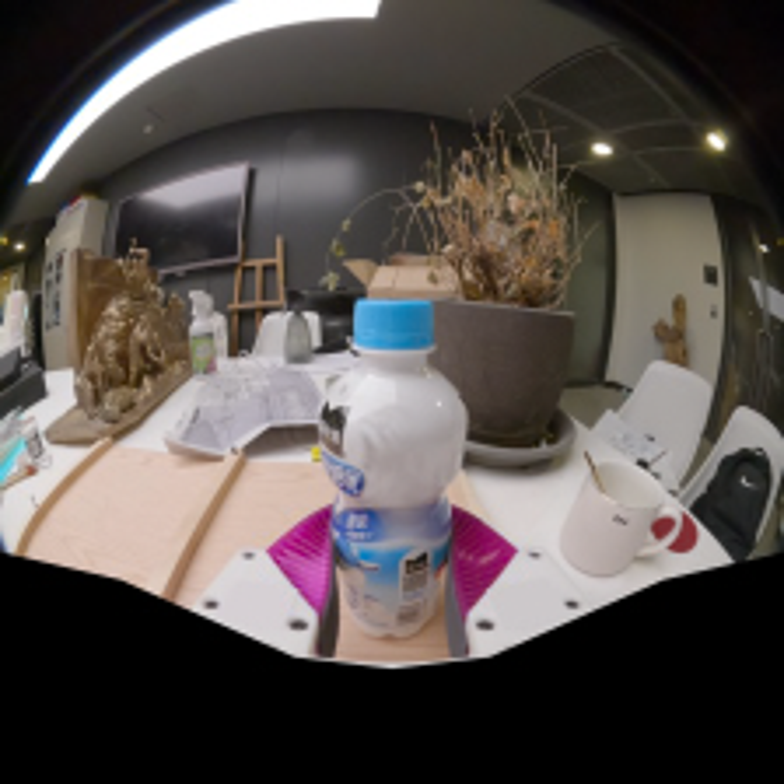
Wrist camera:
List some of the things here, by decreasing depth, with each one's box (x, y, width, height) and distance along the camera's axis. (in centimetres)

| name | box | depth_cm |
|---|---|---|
| wooden easel | [228, 234, 59, 123] | 209.3 |
| black television | [116, 164, 132, 112] | 179.5 |
| white chair | [252, 312, 70, 45] | 168.4 |
| cardboard box | [343, 256, 119, 45] | 72.5 |
| white spray bottle | [189, 290, 28, 88] | 63.7 |
| gray plant pot | [430, 301, 144, 147] | 34.1 |
| white mug | [560, 462, 122, 116] | 17.8 |

